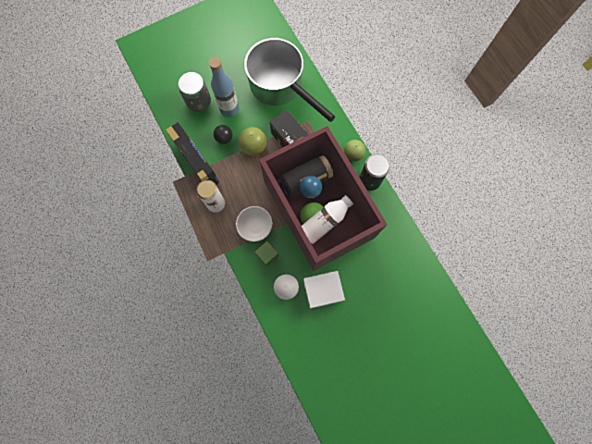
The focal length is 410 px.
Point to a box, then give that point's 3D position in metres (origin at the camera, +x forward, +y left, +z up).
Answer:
(324,289), at (1.075, -0.074, -0.179)

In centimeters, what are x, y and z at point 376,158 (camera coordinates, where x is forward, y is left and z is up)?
(108.7, -21.4, 16.9)

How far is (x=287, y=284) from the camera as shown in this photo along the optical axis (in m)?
1.063

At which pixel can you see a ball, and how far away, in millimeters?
[223, 134], 1179 millimeters

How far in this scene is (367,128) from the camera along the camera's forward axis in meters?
2.122

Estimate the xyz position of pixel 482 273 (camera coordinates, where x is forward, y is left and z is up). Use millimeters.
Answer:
(1939, -888, -245)

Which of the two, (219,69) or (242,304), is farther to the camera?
(242,304)

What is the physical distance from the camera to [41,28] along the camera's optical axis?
2271mm

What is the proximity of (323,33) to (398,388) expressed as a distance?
6.250ft

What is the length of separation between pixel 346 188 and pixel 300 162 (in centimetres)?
15.3

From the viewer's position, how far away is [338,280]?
3.544 ft

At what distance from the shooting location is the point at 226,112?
1.221 m

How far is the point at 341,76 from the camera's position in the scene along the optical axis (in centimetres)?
219.5

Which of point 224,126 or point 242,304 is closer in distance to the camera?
point 224,126

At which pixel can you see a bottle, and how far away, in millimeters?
(326, 219), 1034 millimeters

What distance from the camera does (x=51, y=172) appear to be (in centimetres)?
206.5

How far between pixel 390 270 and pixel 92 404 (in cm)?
150.0

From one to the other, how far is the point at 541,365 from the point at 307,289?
1.403m

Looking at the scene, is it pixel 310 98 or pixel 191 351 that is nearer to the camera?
pixel 310 98

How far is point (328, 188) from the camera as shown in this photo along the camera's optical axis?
1192 mm
